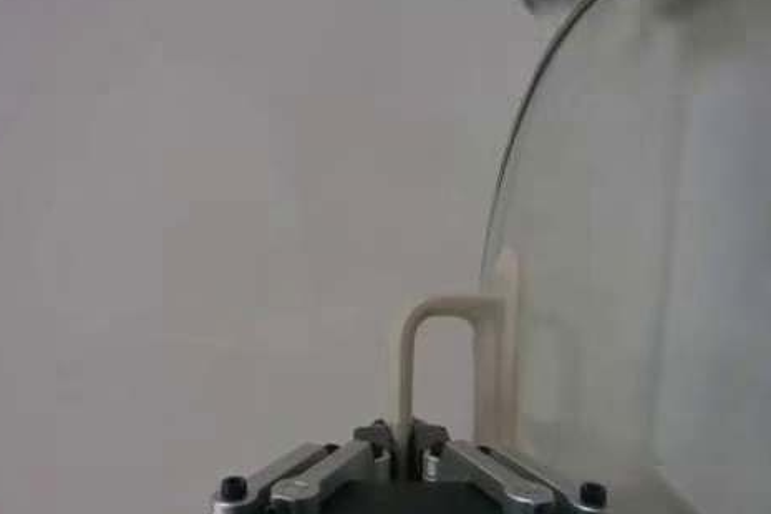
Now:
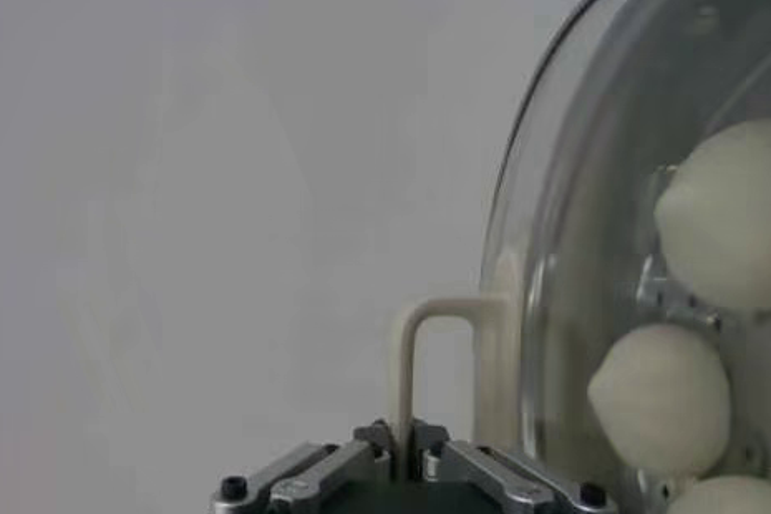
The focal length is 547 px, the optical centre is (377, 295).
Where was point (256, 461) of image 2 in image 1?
[316, 107]
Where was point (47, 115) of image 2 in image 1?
out of view
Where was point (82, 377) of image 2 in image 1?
[168, 39]
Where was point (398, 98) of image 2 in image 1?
out of view
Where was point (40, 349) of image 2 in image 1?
[133, 16]
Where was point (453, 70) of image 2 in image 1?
out of view
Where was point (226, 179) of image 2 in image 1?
out of view
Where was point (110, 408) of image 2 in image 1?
[193, 66]
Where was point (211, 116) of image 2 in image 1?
out of view
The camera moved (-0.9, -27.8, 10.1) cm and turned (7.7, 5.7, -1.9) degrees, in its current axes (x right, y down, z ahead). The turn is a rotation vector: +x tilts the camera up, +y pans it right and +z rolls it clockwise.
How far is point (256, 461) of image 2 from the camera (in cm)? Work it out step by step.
In image 1: (316, 107)
Lens distortion: small
Without the rotation = (316, 107) rotated by (-7.7, -5.7, 1.9) degrees = (268, 181)
Shift in y = 181 - 461 = -280 px
Pixels from centre = 181 - 295 = -114 px
Depth = (focal length * move down - pixels from centre * move ahead) / shift = (547 * (-27.8) - (-114) * 10.1) / (-280) = (-15206.6 - (-1151.4)) / (-280) = -14055.2 / (-280) = 50.2 cm
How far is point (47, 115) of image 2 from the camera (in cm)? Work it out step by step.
In image 1: out of view, so can't triangulate
Estimated depth: about 48.1 cm
